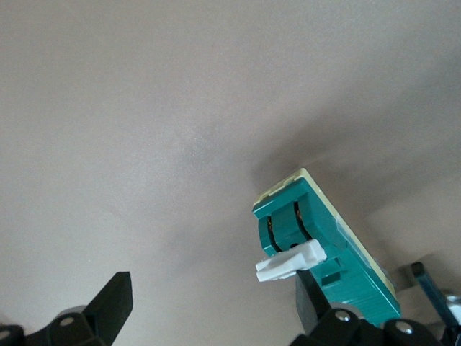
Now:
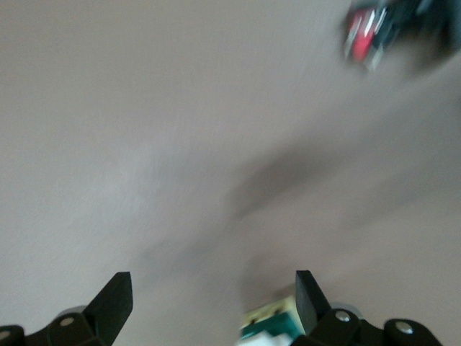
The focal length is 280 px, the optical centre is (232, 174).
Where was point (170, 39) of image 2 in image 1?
out of view
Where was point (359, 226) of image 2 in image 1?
[383, 54]
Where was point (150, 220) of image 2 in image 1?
[148, 99]
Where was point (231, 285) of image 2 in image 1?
[241, 160]
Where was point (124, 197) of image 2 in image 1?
[119, 77]
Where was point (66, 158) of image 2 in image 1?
[58, 45]
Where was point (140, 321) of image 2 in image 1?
[157, 217]
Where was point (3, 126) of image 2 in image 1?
out of view
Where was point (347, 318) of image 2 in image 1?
on the gripper
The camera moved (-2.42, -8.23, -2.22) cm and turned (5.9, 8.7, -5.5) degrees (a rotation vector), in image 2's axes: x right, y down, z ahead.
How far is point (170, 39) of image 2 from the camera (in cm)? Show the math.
In image 1: out of view, so can't triangulate
Depth ≈ 19.1 cm
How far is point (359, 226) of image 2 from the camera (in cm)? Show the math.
In image 1: (383, 54)
Lens distortion: small
Corrected for the turn = (383, 54) rotated by (-5.9, -8.7, 5.5) degrees = (336, 105)
Parallax in y = 105 - 226 = -121 px
Pixels from centre = 105 - 174 = -69 px
Depth = (focal length × move down - pixels from centre × move ahead) / parallax = (280 × (-8.23) - (-69) × (-2.22)) / (-121) = (-2304.4 - 153.18) / (-121) = -2457.58 / (-121) = 20.3 cm
